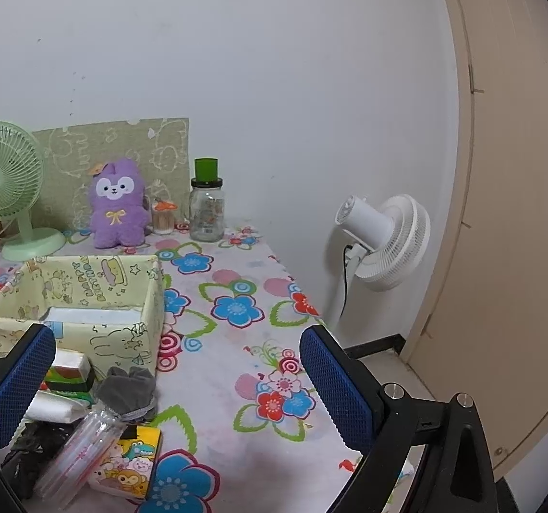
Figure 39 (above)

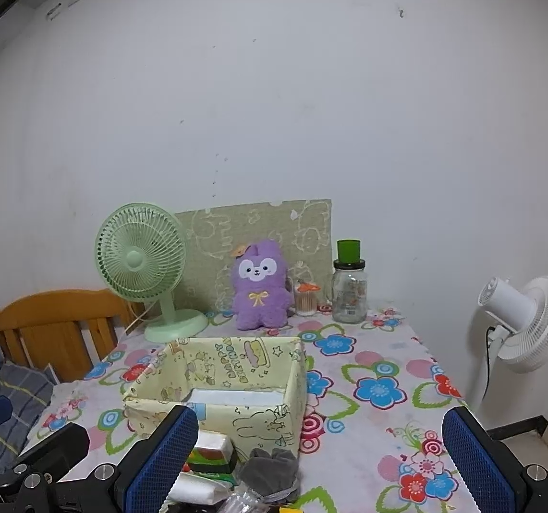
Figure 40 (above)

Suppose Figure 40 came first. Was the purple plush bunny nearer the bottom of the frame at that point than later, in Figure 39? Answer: Yes.
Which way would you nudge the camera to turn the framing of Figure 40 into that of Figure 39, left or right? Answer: Right.
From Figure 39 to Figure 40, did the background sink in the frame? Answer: Yes.
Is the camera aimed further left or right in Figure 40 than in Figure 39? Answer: Left.
